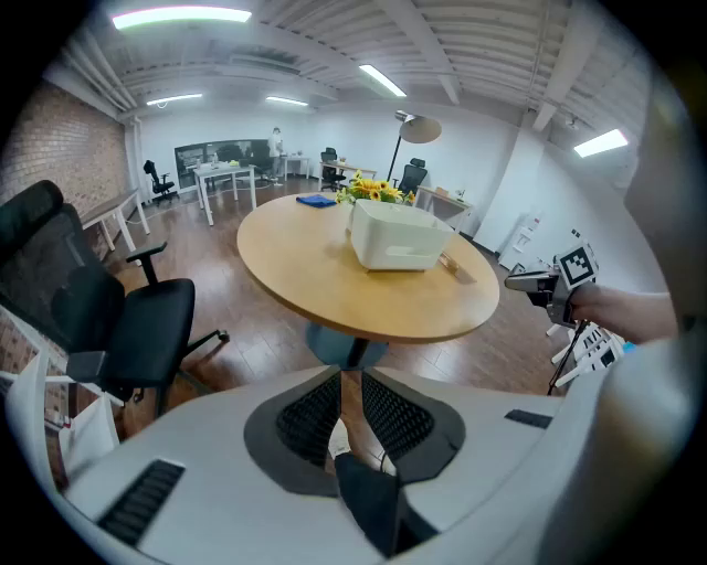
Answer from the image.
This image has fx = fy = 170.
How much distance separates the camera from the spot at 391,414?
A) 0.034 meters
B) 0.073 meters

B)

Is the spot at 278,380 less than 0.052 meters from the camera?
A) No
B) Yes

A)

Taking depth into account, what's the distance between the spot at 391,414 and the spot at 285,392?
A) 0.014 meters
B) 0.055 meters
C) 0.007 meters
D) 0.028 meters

B)

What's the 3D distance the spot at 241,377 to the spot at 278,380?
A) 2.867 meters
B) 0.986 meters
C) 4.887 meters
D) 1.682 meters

B)

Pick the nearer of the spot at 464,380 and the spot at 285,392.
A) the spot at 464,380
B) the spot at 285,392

B)

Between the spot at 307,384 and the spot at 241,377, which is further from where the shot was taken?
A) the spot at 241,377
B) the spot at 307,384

A)

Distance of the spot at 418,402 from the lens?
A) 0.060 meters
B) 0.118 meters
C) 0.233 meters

A)

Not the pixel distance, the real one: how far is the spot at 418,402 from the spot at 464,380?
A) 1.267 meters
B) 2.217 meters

A)

